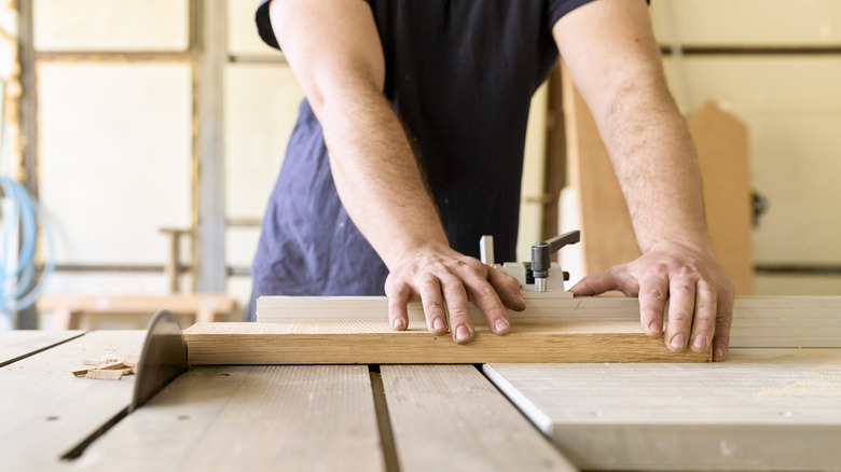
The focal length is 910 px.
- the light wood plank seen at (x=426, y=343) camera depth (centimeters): 85
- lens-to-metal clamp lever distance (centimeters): 95
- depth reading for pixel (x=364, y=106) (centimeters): 107
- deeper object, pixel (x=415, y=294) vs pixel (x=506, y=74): pixel (x=506, y=74)
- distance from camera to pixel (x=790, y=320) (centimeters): 95
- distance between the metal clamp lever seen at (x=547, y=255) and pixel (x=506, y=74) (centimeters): 42
